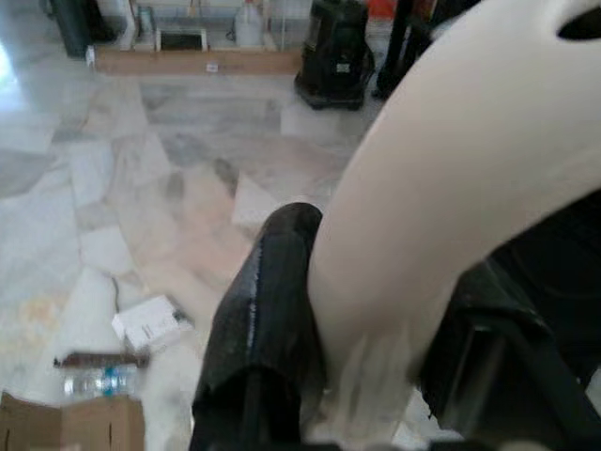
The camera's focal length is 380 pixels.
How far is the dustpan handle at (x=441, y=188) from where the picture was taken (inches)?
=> 2.7 in
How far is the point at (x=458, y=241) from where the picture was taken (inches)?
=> 3.0 in
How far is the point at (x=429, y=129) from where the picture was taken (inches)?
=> 2.7 in
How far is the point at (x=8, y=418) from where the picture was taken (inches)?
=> 25.7 in
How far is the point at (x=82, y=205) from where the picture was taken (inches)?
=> 44.6 in
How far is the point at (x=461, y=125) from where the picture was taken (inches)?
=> 2.5 in
